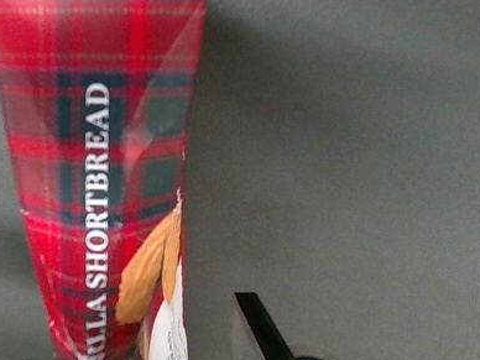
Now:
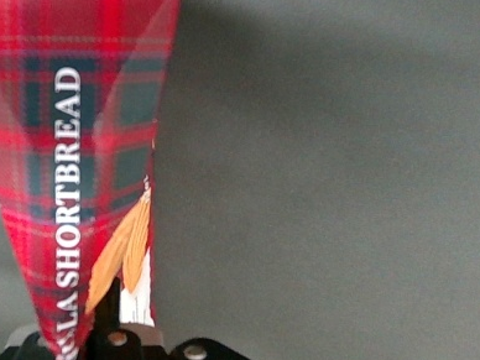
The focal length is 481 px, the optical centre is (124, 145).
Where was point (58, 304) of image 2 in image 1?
moved
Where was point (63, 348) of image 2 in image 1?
moved
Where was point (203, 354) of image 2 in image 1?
on the gripper
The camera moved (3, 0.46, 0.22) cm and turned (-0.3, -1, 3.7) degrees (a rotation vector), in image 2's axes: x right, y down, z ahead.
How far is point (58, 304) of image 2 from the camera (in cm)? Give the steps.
In image 1: it moved, so can't triangulate
Estimated depth ≈ 9.6 cm
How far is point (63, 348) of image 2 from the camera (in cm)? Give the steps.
In image 1: it moved, so can't triangulate
Estimated depth ≈ 10.3 cm
